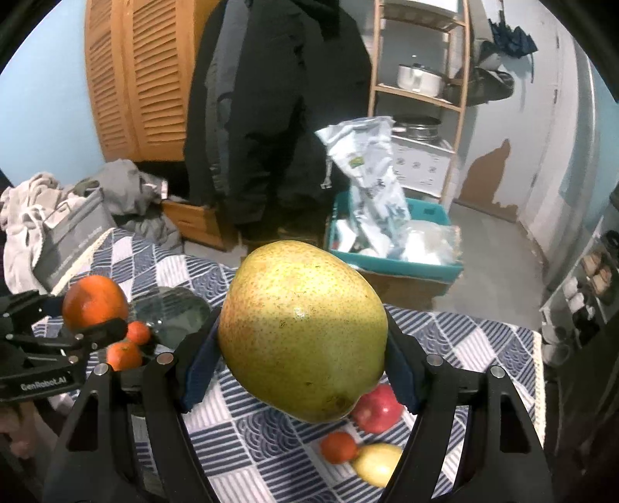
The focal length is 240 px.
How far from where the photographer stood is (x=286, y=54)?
0.428m

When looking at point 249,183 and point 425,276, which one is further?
point 249,183

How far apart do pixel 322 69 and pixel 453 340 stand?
659 mm

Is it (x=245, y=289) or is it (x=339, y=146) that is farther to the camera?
(x=339, y=146)

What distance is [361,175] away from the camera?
1.687 ft

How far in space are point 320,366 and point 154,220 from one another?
1.065m

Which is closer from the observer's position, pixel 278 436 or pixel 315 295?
pixel 315 295

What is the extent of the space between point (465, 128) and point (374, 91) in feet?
1.732

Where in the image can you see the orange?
(94, 302)

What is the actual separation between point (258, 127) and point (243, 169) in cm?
11.6

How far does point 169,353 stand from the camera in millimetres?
74

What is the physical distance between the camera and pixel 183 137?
2.266 ft

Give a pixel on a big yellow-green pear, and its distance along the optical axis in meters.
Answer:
(304, 329), 0.080 meters

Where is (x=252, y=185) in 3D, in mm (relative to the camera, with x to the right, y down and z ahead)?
(-123, -170, 609)

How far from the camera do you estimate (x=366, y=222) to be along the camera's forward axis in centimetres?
58.4

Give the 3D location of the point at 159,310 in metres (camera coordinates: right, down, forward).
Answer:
(-0.275, 0.117, 0.400)

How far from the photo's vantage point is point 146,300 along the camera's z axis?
41.1 cm

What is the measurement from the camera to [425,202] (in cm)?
67.6

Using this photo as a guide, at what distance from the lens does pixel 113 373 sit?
0.061 meters
